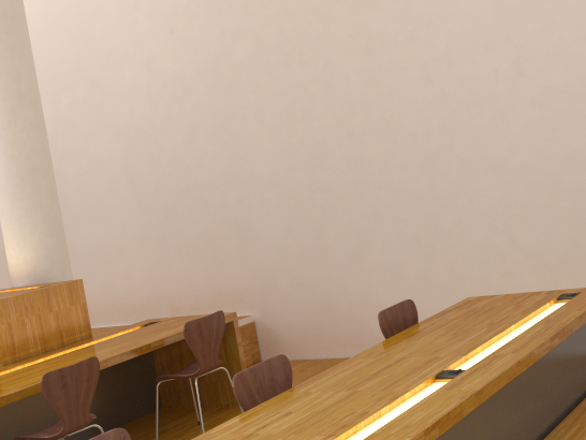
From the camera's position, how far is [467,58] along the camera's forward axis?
252 inches

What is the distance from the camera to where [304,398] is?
340 centimetres

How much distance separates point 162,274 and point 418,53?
9.55 feet

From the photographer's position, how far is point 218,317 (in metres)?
5.53

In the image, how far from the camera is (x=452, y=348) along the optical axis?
3.86 meters

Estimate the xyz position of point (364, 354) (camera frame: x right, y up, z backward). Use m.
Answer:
(0.29, -0.56, -4.01)

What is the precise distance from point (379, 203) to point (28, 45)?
2.72 meters

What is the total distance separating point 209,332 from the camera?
17.9ft

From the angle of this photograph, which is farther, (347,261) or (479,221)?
(347,261)

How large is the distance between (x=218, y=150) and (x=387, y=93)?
154 cm

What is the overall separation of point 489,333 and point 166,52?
14.7 feet

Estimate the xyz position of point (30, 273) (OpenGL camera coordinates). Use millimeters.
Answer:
(-1792, -366, -6388)

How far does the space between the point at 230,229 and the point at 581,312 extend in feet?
12.6

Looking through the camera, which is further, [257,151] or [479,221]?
[257,151]

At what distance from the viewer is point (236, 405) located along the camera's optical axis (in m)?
6.14

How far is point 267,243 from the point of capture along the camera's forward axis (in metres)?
7.42

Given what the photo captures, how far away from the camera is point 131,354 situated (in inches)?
206

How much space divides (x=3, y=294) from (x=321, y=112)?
2.65m

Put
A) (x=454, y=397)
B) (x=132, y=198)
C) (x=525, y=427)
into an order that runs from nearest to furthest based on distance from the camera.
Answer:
(x=454, y=397) < (x=525, y=427) < (x=132, y=198)

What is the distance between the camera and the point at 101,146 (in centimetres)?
820

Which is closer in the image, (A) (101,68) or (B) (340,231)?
(B) (340,231)

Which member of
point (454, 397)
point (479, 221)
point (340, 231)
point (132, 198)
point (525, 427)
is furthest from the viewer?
point (132, 198)

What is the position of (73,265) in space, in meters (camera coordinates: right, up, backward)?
(-2.00, -0.42, -8.56)
